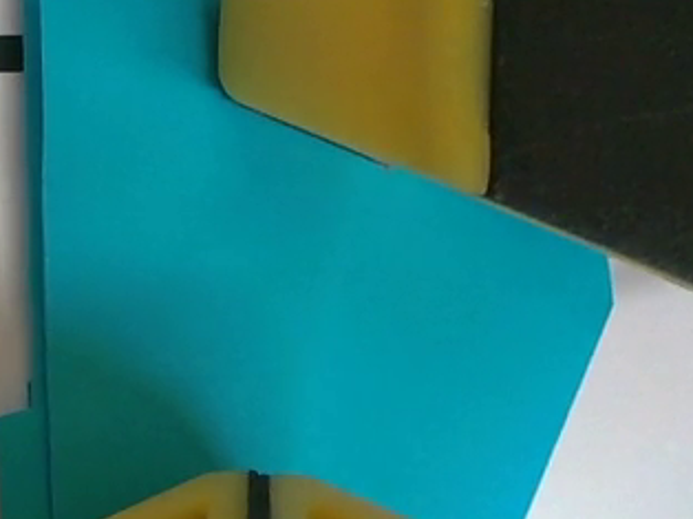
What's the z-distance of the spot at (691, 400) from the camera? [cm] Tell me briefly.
In this image, the depth of the spot at (691, 400) is roughly 16.7 cm.
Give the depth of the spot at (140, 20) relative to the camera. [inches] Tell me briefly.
The spot at (140, 20) has a depth from the camera of 3.8 in.
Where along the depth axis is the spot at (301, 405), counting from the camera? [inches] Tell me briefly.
From where the picture was taken, the spot at (301, 405) is about 4.2 in away.
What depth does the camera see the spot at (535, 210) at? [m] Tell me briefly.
The distance between the lens and the spot at (535, 210) is 0.076 m.
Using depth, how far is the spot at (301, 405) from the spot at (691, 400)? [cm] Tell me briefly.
The distance from the spot at (301, 405) to the spot at (691, 400) is 9.1 cm.
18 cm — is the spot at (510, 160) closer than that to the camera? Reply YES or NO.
YES.
